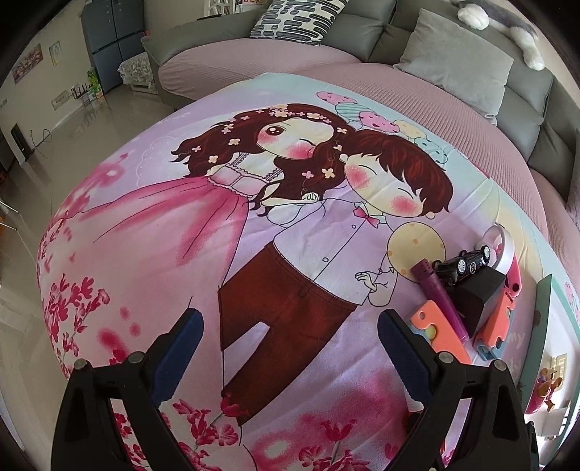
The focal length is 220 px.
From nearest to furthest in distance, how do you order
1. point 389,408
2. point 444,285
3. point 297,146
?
point 389,408
point 444,285
point 297,146

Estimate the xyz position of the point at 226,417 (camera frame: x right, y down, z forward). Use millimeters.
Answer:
(-40, 108, 109)

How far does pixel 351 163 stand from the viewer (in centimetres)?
21.3

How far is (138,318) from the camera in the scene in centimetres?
13.1

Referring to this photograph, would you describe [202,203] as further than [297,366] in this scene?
Yes

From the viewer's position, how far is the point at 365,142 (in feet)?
0.755

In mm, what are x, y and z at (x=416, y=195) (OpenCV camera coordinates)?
(132, -57, 199)

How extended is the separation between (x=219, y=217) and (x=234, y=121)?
14.7 centimetres

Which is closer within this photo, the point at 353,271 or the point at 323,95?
the point at 353,271

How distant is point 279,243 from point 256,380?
0.327 feet

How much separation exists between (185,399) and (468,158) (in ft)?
1.578

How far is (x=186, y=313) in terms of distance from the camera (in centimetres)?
9.9

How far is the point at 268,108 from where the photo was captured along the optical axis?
255 millimetres

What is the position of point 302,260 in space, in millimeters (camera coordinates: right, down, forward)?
(10, 8, 163)

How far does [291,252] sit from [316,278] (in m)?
0.027

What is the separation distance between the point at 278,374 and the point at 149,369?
0.287 feet

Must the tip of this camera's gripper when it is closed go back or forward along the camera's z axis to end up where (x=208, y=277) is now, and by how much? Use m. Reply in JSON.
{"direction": "forward", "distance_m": 0.022}

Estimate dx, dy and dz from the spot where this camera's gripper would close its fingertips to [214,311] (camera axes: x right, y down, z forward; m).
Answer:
(-0.051, 0.008, 0.012)

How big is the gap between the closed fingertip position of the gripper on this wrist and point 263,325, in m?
0.025

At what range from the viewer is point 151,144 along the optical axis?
22.3 centimetres

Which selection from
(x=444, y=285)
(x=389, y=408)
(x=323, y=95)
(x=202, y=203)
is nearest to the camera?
(x=389, y=408)

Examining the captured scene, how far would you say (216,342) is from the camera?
134 millimetres

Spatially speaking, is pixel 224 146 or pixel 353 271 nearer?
pixel 353 271

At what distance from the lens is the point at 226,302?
0.479ft

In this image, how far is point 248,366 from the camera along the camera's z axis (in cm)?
12.8

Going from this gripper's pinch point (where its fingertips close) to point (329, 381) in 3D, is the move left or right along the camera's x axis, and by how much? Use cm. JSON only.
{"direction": "right", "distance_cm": 2.7}

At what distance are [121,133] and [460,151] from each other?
2000 millimetres
